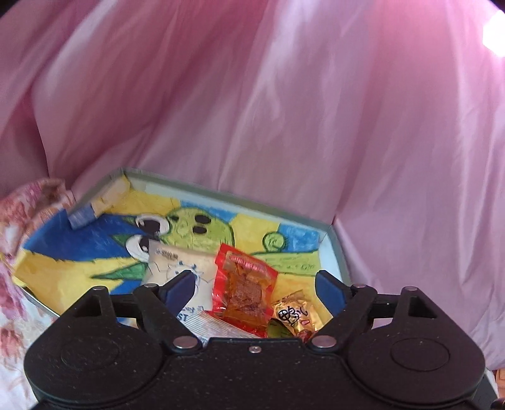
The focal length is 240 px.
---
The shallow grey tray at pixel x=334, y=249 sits 327 mm from the camera.
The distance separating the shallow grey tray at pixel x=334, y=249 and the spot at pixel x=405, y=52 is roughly 355 mm.
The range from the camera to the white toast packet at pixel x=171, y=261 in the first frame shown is 224 mm.
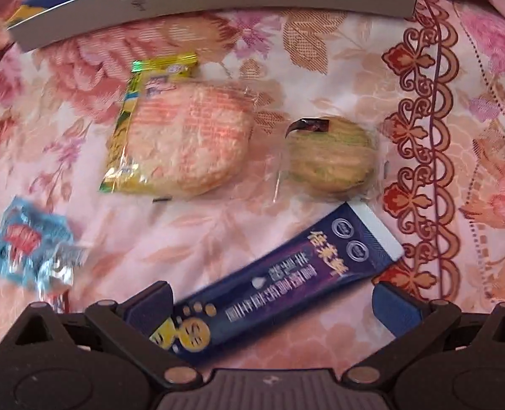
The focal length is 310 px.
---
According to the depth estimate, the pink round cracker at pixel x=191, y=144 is 173 mm from the camera.
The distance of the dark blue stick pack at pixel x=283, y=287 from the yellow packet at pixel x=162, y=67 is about 176 mm.
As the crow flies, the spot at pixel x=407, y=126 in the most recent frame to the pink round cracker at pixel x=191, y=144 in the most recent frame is 138 mm.
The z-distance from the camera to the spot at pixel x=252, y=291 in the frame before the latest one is 213 mm.
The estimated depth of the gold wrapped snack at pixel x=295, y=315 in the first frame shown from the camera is 226 mm.
